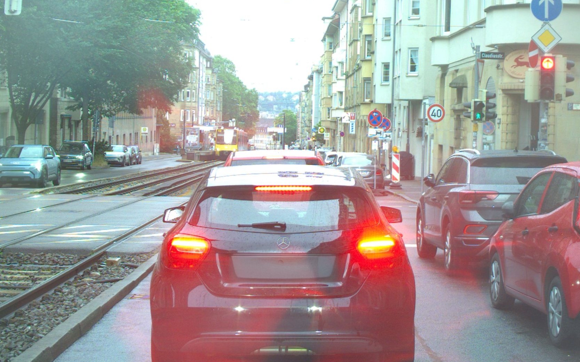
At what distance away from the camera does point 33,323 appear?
10.7 meters

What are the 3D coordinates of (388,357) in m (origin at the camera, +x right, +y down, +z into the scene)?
(0.63, 1.12, 7.61)

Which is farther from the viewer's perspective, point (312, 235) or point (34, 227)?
point (34, 227)

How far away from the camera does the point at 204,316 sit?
7574mm

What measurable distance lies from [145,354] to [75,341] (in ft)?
5.79

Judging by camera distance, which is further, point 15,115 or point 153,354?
point 15,115

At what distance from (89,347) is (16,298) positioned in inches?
143

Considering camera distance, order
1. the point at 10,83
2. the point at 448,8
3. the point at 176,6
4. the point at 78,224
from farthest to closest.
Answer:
the point at 176,6 > the point at 10,83 > the point at 448,8 > the point at 78,224

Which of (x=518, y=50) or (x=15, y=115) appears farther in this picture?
(x=15, y=115)

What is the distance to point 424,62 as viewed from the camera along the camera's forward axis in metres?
59.1

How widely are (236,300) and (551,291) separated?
10.5 feet

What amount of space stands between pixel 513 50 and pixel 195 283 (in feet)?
97.7

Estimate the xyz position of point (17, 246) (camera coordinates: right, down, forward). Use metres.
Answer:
(-3.96, 0.95, 17.41)

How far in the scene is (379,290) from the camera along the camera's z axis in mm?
7593

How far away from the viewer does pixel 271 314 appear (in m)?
7.54

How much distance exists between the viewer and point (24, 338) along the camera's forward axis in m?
9.63

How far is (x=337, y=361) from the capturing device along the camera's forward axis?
24.8 ft

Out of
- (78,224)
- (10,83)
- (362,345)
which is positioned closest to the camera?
(362,345)

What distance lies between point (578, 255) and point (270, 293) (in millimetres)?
2758

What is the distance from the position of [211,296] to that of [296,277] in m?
0.56

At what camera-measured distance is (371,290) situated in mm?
7592

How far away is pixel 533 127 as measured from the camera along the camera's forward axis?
35532 mm

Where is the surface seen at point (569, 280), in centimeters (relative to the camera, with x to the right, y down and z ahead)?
(215, 76, 917)
